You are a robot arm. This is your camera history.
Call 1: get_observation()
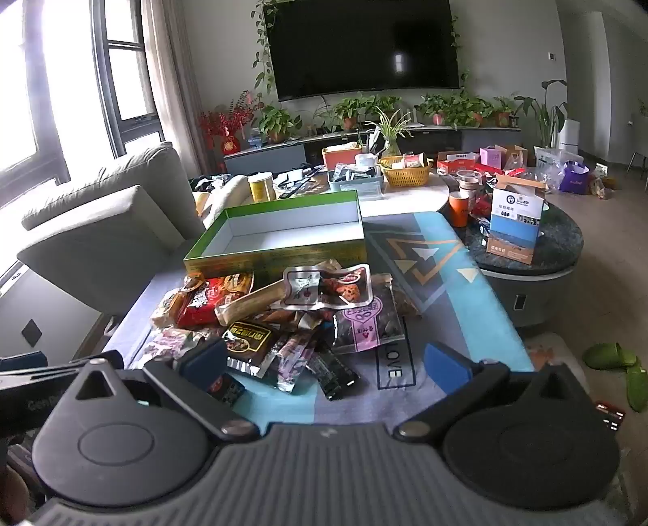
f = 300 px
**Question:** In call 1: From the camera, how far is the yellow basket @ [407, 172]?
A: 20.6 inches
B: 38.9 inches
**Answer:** B

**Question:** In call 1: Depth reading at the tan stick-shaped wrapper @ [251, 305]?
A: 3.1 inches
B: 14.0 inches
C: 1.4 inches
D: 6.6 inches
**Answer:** B

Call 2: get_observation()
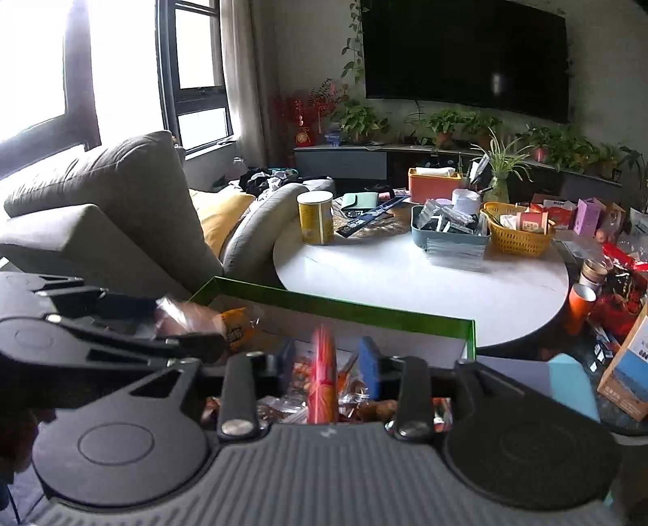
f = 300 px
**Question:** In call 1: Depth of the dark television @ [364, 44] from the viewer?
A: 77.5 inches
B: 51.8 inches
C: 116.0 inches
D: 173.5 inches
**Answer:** A

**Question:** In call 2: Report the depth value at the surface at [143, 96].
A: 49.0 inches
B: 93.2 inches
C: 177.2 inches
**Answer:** A

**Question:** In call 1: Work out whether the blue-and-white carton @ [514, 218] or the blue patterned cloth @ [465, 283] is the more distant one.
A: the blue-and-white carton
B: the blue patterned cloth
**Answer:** A

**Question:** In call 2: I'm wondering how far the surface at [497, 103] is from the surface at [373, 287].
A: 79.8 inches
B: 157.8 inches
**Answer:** A

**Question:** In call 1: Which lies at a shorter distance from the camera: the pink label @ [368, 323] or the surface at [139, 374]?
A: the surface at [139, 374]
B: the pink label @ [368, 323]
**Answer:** A

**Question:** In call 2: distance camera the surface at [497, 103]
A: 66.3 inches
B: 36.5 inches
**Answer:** A

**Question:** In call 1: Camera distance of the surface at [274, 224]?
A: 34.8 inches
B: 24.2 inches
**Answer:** B

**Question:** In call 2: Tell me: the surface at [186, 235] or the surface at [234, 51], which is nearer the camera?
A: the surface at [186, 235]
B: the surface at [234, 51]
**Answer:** A

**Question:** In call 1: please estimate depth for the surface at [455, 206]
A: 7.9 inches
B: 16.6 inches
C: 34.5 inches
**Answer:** C

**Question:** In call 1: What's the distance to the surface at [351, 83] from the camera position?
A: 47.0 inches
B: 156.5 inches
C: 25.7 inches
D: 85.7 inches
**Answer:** D

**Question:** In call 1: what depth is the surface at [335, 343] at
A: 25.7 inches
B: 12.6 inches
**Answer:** B

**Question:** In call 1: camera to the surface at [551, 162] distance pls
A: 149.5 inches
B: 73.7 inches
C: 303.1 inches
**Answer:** B

